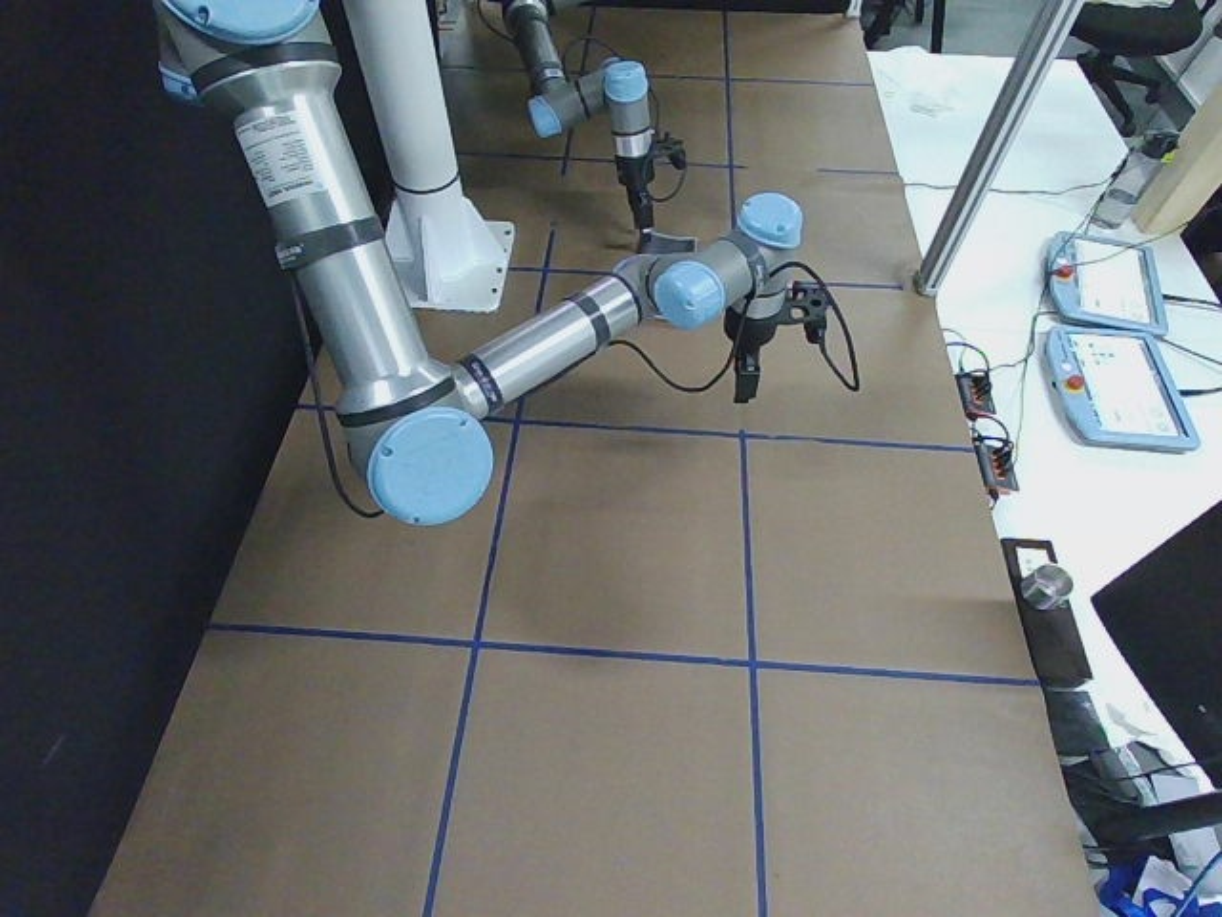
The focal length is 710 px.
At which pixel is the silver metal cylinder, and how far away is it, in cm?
(1049, 585), 109.4 cm
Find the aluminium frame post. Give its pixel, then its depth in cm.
(1003, 136), 114.2 cm
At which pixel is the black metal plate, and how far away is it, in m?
(1058, 652), 1.055 m
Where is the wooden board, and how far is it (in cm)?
(1186, 182), 160.7 cm
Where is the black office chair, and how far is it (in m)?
(1121, 42), 3.050 m
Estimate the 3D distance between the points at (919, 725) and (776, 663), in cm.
20.1
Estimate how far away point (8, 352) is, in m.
0.741
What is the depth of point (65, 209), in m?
0.794
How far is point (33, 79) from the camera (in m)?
0.722
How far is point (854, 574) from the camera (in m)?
1.086
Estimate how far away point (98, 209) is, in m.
0.850
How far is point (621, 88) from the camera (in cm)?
126.9
